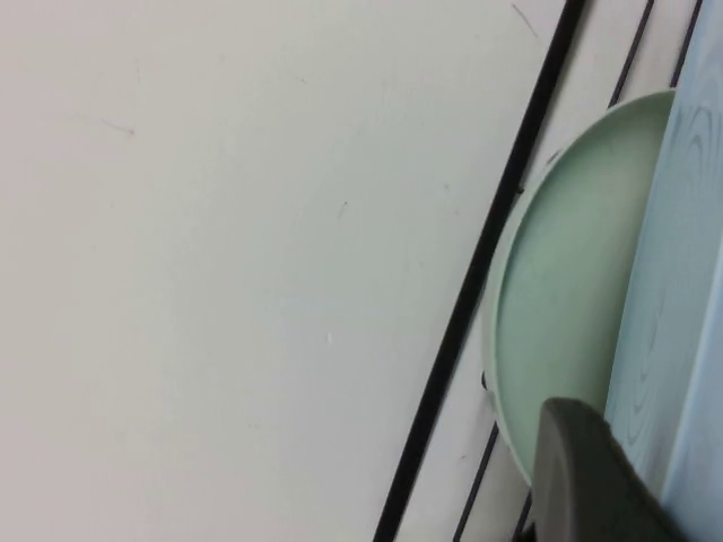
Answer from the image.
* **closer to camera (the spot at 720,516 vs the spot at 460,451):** the spot at 720,516
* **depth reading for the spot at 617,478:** 3.4 in
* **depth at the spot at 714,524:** 3.7 in
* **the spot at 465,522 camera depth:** 16.9 in
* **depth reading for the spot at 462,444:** 16.5 in
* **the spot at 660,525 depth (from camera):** 3.0 in
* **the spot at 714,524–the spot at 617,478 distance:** 0.8 in
